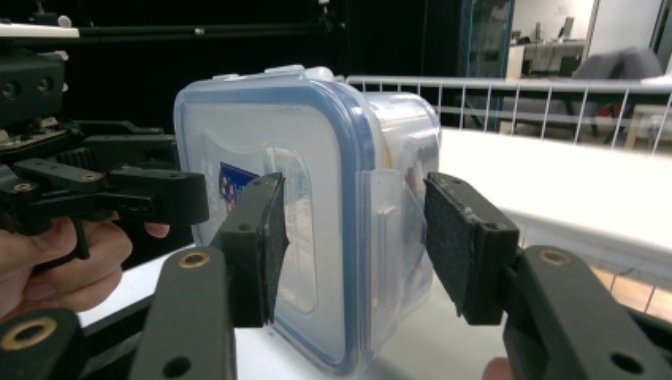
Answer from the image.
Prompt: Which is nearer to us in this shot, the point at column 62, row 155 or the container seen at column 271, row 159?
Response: the container seen at column 271, row 159

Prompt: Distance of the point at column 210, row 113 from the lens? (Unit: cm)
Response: 15.6 cm

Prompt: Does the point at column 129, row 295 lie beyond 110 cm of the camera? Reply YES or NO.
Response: NO

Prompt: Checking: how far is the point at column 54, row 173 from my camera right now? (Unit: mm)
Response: 142 mm

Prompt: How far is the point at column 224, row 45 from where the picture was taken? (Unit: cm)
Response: 119.0 cm

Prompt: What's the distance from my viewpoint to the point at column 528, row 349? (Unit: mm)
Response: 64 mm

